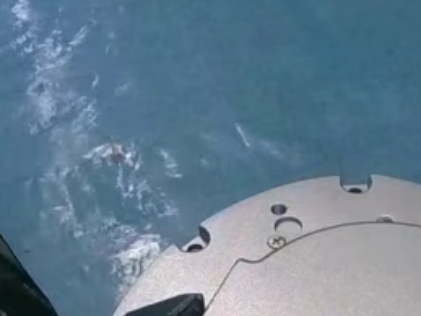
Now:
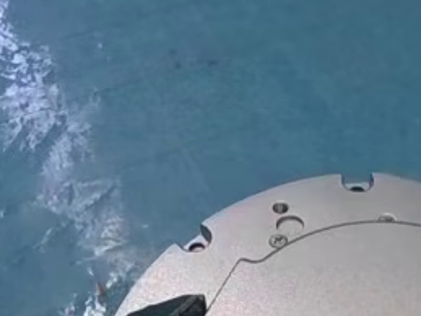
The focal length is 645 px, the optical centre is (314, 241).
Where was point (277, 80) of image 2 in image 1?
[273, 6]
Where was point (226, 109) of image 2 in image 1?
[225, 27]
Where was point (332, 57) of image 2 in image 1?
out of view
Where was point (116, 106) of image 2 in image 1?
[124, 19]
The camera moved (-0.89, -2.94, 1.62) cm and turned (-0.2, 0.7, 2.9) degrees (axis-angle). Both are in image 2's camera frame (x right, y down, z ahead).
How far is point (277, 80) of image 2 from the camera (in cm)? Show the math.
In image 1: (273, 6)
Lens distortion: small
With the camera's turn undone = (273, 6) rotated by (0.2, -0.7, -2.9) degrees = (253, 6)
Parallax in y = 6 − 80 = -74 px
Pixels from centre = 6 − 241 = -235 px
Depth = (focal length × move down − pixels from centre × move ahead) / parallax = (645 × (-2.94) − (-235) × 1.62) / (-74) = (-1896.3 − (-380.7)) / (-74) = -1515.6 / (-74) = 20.5 cm
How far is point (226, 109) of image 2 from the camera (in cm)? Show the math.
In image 1: (225, 27)
Lens distortion: small
With the camera's turn undone = (225, 27) rotated by (0.2, -0.7, -2.9) degrees = (206, 29)
Parallax in y = 29 − 109 = -80 px
Pixels from centre = 29 − 241 = -212 px
Depth = (focal length × move down − pixels from centre × move ahead) / parallax = (645 × (-2.94) − (-212) × 1.62) / (-80) = (-1896.3 − (-343.44)) / (-80) = -1552.86 / (-80) = 19.4 cm
